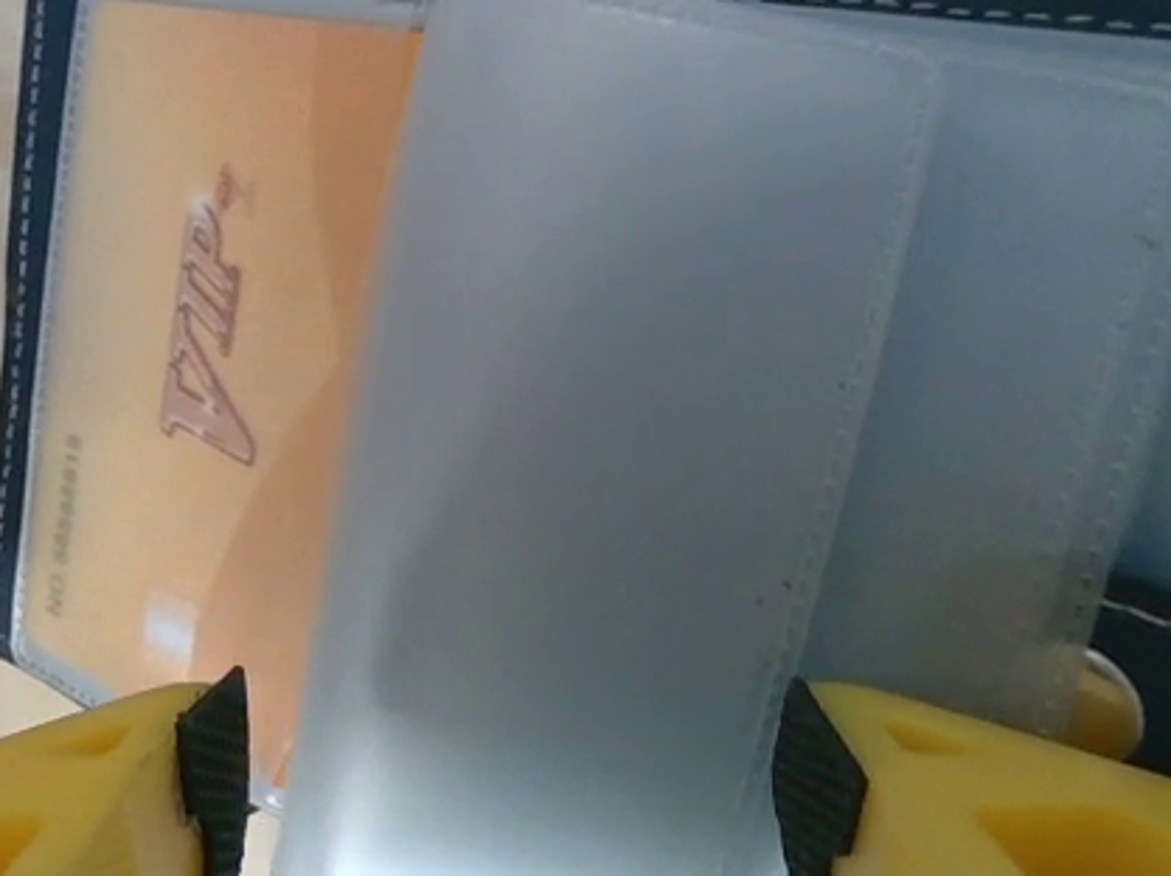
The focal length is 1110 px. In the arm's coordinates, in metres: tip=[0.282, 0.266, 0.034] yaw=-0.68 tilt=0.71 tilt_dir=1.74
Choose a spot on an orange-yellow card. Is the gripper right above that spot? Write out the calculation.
Orange-yellow card: pixel (209, 450)
Going straight down, the gripper lands at: (535, 722)
Gap right in the image ~ -0.050 m
Gap up in the image ~ 0.020 m
Image right, in the arm's axes = (cos(yaw), sin(yaw)) = (cos(-0.68), sin(-0.68)) = (0.778, -0.629)
Image up, in the arm's axes = (-sin(yaw), cos(yaw)) = (0.629, 0.778)
Move = gap right * image right + gap up * image up = -0.050 * (0.778, -0.629) + 0.020 * (0.629, 0.778) = (-0.026, 0.047) m
Goal = tip + move = (0.282, 0.266) + (-0.026, 0.047) = (0.256, 0.313) m
Length of the move = sqrt((-0.026)**2 + 0.047**2) = 0.054 m
Lined up (within 0.02 m)? 0.054 >= 0.02, so no
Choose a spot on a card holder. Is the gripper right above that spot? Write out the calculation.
Card holder: pixel (46, 197)
Going straight down, the gripper lands at: (535, 722)
Gap right in the image ~ -0.083 m
Gap up in the image ~ 0.051 m
Image right, in the arm's axes = (cos(yaw), sin(yaw)) = (cos(-0.68), sin(-0.68)) = (0.778, -0.629)
Image up, in the arm's axes = (-sin(yaw), cos(yaw)) = (0.629, 0.778)
Move = gap right * image right + gap up * image up = -0.083 * (0.778, -0.629) + 0.051 * (0.629, 0.778) = (-0.032, 0.092) m
Goal = tip + move = (0.282, 0.266) + (-0.032, 0.092) = (0.250, 0.358) m
Length of the move = sqrt((-0.032)**2 + 0.092**2) = 0.097 m
Lined up (within 0.02 m)? 0.097 >= 0.02, so no
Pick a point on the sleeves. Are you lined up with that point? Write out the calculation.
Sleeves: pixel (616, 475)
Going straight down, the gripper lands at: (535, 722)
Gap right in the image ~ 0.007 m
Gap up in the image ~ 0.021 m
Image right, in the arm's axes = (cos(yaw), sin(yaw)) = (cos(-0.68), sin(-0.68)) = (0.778, -0.629)
Image up, in the arm's axes = (-sin(yaw), cos(yaw)) = (0.629, 0.778)
Move = gap right * image right + gap up * image up = 0.007 * (0.778, -0.629) + 0.021 * (0.629, 0.778) = (0.019, 0.012) m
Goal = tip + move = (0.282, 0.266) + (0.019, 0.012) = (0.301, 0.278) m
Length of the move = sqrt(0.019**2 + 0.012**2) = 0.022 m
Lined up (within 0.02 m)? 0.022 >= 0.02, so no
